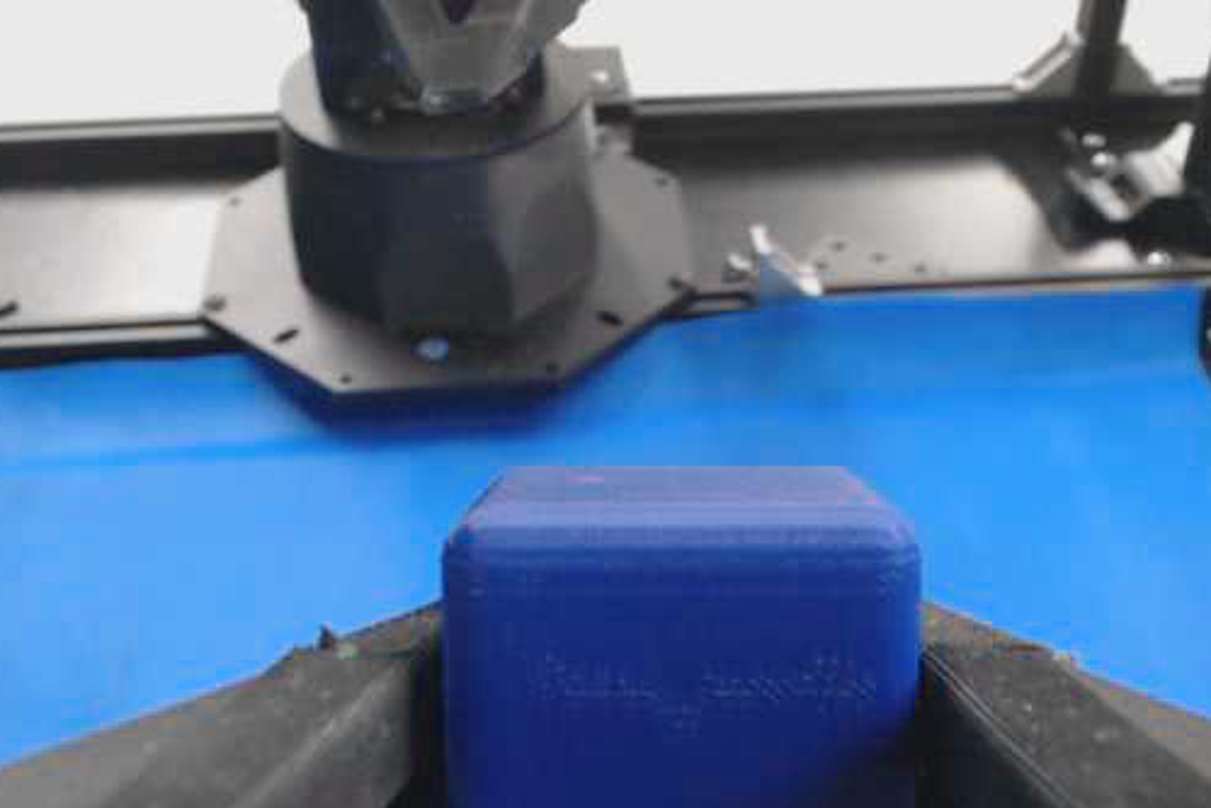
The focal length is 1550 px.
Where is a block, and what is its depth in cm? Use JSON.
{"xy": [683, 707], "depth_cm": 13.7}
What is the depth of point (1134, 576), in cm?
54.2
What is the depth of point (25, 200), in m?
0.711
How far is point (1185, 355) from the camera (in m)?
0.628
